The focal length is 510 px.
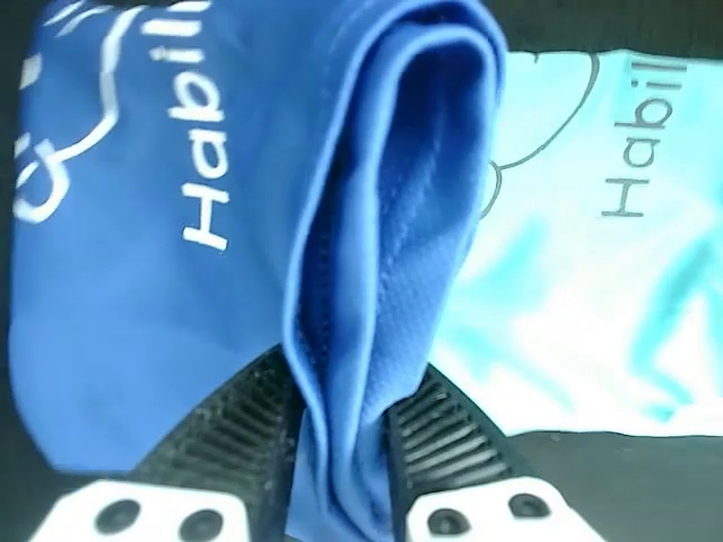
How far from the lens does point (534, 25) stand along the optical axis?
0.652 ft

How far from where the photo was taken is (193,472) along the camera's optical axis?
8.4 centimetres

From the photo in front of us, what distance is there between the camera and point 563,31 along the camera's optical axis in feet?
0.655

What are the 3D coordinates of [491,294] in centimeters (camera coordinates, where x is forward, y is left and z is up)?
(20.3, -4.7, -0.9)

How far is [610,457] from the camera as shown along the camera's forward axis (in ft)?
0.811

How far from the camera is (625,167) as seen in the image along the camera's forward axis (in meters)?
0.203

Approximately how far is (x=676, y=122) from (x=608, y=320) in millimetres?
83

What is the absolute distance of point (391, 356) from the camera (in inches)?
4.03

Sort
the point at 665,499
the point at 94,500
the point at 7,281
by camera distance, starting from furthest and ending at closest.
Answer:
the point at 665,499 → the point at 7,281 → the point at 94,500

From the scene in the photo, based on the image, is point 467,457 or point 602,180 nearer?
point 467,457

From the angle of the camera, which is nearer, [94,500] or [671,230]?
[94,500]

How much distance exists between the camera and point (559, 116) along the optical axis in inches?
7.76

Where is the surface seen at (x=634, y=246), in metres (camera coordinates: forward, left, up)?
(0.212, -0.108, 0.010)

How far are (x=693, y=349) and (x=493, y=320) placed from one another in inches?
3.79

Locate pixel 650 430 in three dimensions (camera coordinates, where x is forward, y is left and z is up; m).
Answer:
(0.238, -0.128, -0.074)

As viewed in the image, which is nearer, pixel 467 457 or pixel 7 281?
pixel 467 457

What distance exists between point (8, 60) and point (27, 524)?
19.7cm

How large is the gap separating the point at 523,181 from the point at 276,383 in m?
0.136

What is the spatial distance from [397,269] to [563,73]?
13.7 cm

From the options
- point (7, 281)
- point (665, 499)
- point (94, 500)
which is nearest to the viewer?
point (94, 500)

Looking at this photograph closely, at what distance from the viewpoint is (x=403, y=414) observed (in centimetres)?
9.8

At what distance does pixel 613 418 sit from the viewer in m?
0.229

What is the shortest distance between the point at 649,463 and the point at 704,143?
6.00 inches
